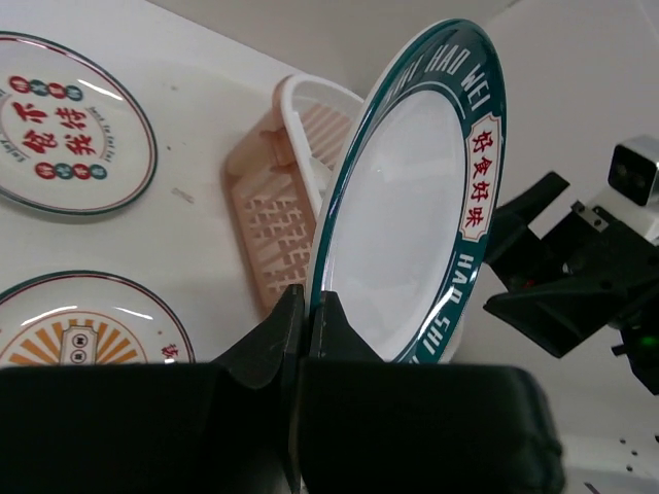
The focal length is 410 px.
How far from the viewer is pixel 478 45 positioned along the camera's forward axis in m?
0.185

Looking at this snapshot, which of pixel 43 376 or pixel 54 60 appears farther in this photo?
pixel 54 60

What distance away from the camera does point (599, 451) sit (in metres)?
0.773

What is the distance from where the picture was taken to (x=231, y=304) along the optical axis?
0.502 meters

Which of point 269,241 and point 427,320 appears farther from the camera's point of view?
point 269,241

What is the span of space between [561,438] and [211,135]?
0.876 m

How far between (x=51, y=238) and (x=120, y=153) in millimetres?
130

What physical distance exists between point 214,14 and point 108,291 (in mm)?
487

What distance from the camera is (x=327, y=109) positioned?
59.4 centimetres

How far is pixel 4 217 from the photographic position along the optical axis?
35.1 cm

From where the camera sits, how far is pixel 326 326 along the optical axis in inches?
4.01

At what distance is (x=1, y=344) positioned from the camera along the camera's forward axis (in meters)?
0.313

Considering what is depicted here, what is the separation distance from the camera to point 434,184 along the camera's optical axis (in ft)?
0.778

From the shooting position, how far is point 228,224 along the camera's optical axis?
0.543m

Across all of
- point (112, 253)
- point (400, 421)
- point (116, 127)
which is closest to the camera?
point (400, 421)

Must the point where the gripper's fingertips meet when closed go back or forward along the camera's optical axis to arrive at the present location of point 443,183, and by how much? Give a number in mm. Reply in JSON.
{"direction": "forward", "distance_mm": 94}

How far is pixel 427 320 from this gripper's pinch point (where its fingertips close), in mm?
136

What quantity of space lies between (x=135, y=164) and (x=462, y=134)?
38.2 centimetres

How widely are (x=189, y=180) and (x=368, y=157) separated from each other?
0.395 metres

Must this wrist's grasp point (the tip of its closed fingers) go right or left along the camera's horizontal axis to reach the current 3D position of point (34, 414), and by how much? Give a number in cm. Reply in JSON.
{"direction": "left", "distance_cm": 1.7}

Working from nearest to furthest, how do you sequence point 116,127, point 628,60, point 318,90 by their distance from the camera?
point 116,127
point 318,90
point 628,60

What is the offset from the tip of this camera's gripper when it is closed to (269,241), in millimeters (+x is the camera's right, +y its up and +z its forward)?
(-67, 28, 346)

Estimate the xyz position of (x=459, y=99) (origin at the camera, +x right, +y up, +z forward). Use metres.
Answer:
(0.068, 0.079, 0.209)

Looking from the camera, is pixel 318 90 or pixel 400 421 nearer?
pixel 400 421

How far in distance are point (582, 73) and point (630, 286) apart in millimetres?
674

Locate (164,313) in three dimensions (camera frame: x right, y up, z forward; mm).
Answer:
(-169, -64, 412)

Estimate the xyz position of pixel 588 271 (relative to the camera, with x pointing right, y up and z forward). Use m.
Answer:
(0.193, -0.015, 0.299)
